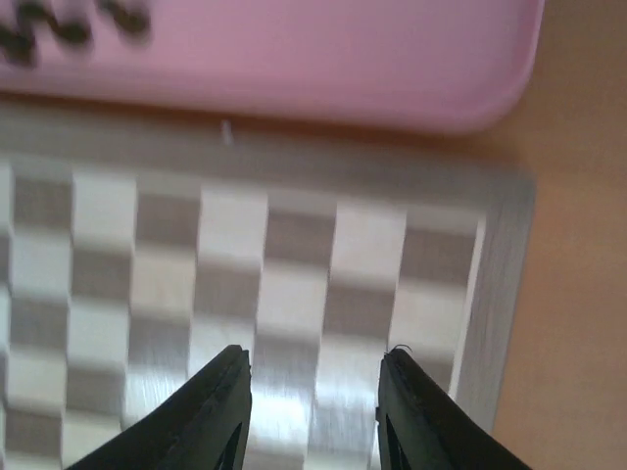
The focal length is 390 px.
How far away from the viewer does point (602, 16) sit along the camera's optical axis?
0.573 ft

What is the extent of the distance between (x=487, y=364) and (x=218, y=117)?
0.569 feet

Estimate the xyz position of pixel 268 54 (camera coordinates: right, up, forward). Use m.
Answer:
(-0.022, 0.087, 0.184)

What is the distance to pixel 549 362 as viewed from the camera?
196 mm

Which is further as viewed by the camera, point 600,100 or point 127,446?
point 600,100

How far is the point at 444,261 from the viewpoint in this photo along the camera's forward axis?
0.559 feet

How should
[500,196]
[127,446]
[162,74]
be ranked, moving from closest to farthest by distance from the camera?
[127,446] → [500,196] → [162,74]

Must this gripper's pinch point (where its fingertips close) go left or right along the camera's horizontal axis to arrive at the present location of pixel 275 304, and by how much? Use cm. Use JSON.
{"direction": "left", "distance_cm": 1.9}

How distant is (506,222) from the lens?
167 millimetres

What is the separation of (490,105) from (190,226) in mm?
147

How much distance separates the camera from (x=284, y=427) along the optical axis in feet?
0.598

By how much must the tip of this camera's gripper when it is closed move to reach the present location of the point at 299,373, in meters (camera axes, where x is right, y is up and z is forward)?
(-0.008, -0.031, 0.084)

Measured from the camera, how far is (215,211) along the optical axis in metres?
0.174

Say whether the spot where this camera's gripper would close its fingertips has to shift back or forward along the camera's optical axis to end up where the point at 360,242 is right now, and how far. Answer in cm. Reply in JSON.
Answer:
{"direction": "forward", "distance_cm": 7.6}

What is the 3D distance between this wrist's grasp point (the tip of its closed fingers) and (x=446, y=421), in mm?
42

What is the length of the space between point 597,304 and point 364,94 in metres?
0.156

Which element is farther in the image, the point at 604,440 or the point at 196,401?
the point at 604,440

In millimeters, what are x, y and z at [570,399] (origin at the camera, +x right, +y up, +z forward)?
(133, -86, 197)

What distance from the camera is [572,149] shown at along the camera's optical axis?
7.20 inches

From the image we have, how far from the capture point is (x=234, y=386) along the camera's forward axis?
7.8 centimetres

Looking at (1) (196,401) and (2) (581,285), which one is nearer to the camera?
(1) (196,401)

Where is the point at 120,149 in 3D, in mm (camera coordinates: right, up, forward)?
(-88, 39, 174)

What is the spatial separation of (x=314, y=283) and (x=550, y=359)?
13.0cm

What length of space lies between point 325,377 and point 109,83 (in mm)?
174

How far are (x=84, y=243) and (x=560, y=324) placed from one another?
23.7cm

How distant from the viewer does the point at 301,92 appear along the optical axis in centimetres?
18.4

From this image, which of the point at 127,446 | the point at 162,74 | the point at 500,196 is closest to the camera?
the point at 127,446
